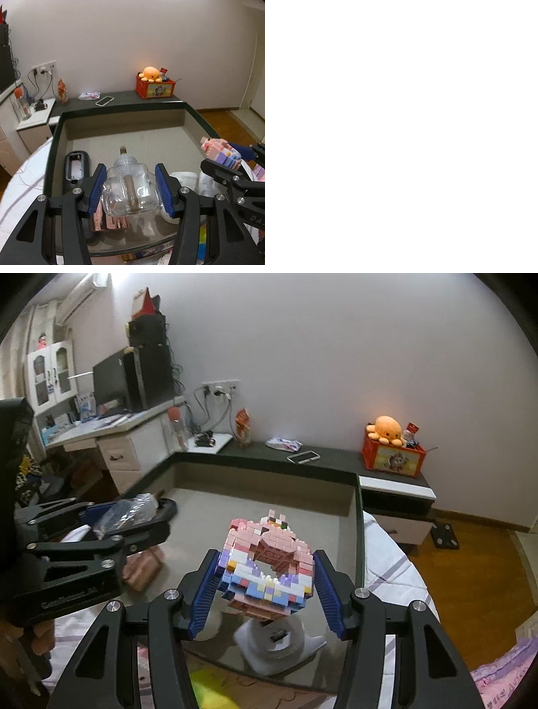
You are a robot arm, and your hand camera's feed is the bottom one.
Query: What is the true 3D distance from the white plug adapter located at [279, 637] to the spot at pixel [170, 516], in centimeters?
Result: 21.5 cm
Query: Which of the spot at pixel [170, 516] and the white plug adapter located at [279, 637] is the camera farther from?
Result: the spot at pixel [170, 516]
Query: Is the gap between the camera and the spot at pixel [270, 527] smaller than 26 cm? Answer yes or no.
Result: yes
Query: Check which of the spot at pixel [230, 611] and the spot at pixel [427, 453] is farther from the camera.
Result: the spot at pixel [427, 453]
Query: Distance, the spot at pixel [270, 527] to the spot at pixel [189, 368], in centimeters?
Result: 131.4 cm
Query: How far does the spot at pixel [250, 421] lie from the point of view of this shot, in centimeters?
Result: 117.2 cm
Query: Tell me the distance between the camera and the spot at pixel [119, 367]. Report lengths in centimeters.
Result: 89.3 cm
Query: Say the depth of the spot at pixel [189, 368]. Report lengths in centimeters.
Result: 101.8 cm
